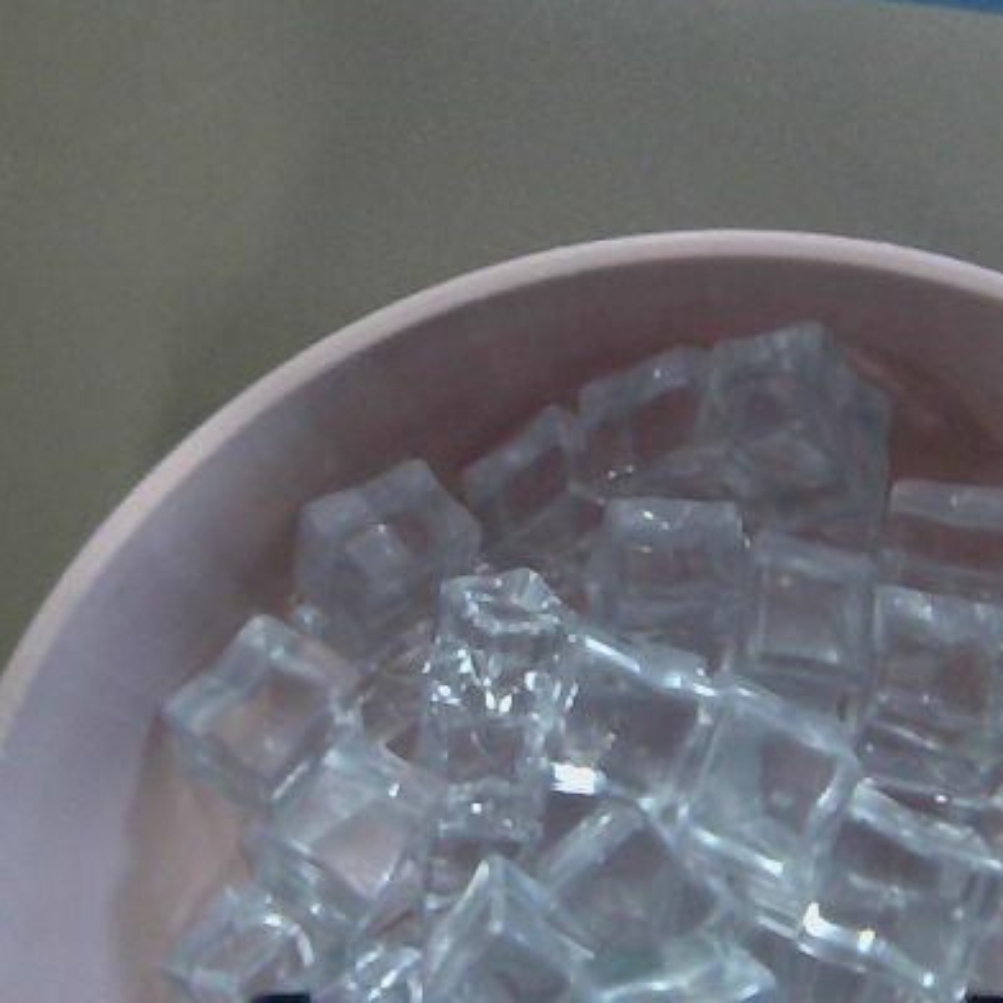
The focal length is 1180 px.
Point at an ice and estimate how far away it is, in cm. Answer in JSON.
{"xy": [277, 694], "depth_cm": 19.4}
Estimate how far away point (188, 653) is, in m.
0.187
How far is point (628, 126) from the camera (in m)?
0.246
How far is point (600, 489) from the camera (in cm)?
19.6
